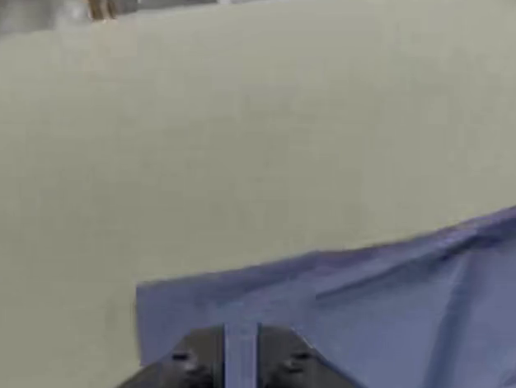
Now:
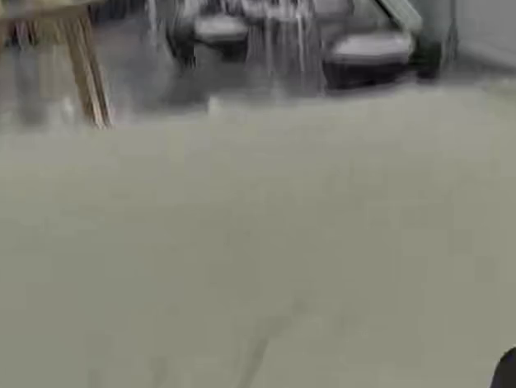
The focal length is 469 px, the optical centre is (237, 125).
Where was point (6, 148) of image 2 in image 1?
[11, 50]
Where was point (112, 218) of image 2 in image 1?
[133, 115]
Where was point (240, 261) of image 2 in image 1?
[287, 157]
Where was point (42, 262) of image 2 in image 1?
[54, 169]
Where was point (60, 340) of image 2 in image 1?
[79, 259]
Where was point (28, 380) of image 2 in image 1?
[42, 312]
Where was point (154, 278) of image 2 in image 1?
[187, 180]
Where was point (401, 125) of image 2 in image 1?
[443, 17]
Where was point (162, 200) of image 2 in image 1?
[189, 93]
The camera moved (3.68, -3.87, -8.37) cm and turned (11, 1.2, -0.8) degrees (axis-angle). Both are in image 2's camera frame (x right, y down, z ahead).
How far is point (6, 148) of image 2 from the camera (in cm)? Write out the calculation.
Match in image 1: (11, 50)
Lens distortion: too large to triangulate
Estimated depth ≈ 103.9 cm
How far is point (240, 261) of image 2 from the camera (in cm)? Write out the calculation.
Match in image 1: (287, 157)
Lens distortion: small
Corrected for the turn = (287, 157) rotated by (-11, -1.2, 0.8) degrees = (277, 250)
Parallax in x = 277 − 240 = 37 px
Pixels from centre = 277 − 237 = 40 px
Depth = (focal length × move right − pixels from centre × move ahead) ÷ parallax = (469 × 3.68 − 40 × (-8.37)) ÷ 37 = (1725.92 − (-334.8)) ÷ 37 = 2060.72 ÷ 37 = 55.7 cm
